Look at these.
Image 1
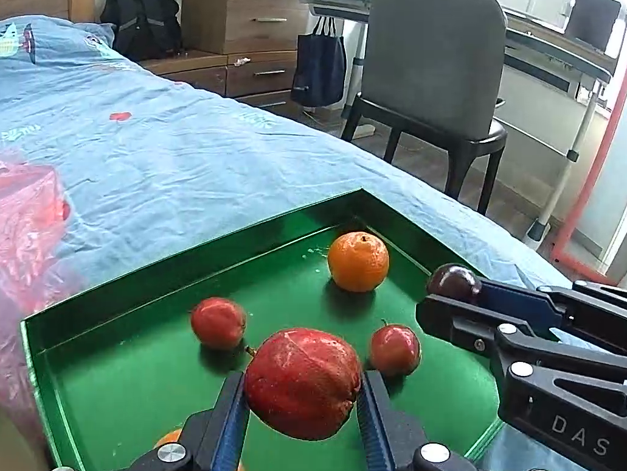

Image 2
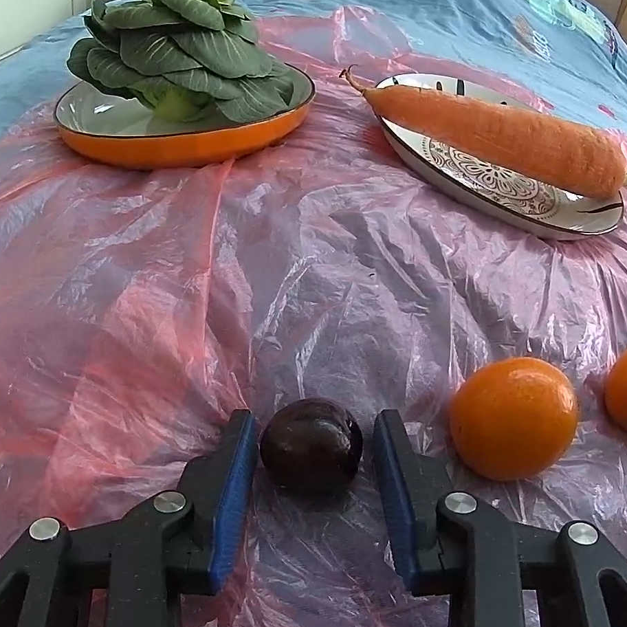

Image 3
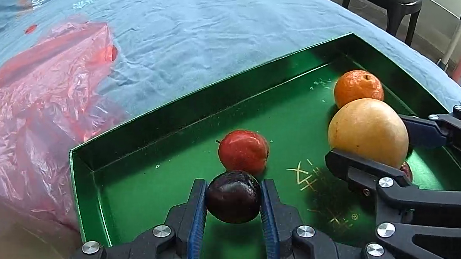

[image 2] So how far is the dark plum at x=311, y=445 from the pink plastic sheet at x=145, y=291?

7.2cm

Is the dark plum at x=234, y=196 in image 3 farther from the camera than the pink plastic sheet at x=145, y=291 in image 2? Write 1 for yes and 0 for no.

0

